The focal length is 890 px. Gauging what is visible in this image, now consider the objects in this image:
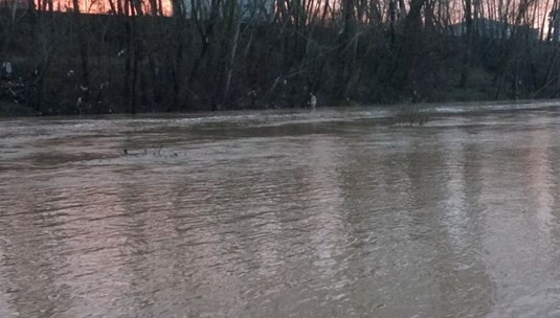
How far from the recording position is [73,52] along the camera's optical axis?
42538mm

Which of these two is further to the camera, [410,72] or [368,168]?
[410,72]

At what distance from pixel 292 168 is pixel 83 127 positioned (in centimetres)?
1706

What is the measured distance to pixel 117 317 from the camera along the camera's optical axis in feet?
21.4

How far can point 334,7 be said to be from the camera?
51172 mm

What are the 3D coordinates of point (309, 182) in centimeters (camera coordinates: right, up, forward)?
(47, -37, 1409)

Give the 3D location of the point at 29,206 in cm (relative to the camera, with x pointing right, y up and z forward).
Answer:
(-327, -63, 1214)

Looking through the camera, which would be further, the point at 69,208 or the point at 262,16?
the point at 262,16

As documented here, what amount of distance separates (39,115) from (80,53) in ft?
12.6

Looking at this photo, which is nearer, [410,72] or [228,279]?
[228,279]

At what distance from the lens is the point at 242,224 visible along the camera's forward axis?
10238 mm

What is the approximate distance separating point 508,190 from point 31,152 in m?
12.6

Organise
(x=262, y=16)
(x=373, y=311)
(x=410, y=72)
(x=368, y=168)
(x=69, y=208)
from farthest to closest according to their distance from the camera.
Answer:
(x=410, y=72) > (x=262, y=16) > (x=368, y=168) > (x=69, y=208) > (x=373, y=311)

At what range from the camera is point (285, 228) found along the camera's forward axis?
390 inches

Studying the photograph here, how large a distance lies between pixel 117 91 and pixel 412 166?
93.0 feet

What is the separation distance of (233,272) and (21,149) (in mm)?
15789

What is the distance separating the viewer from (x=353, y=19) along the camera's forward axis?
2024 inches

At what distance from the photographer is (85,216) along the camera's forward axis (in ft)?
36.5

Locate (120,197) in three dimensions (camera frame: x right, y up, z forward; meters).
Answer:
(-2.20, -0.54, 12.77)

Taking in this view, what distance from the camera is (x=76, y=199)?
1268cm

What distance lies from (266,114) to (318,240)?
3172cm

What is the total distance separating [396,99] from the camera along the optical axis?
54156 millimetres

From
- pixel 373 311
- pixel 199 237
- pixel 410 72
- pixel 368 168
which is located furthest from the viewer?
pixel 410 72
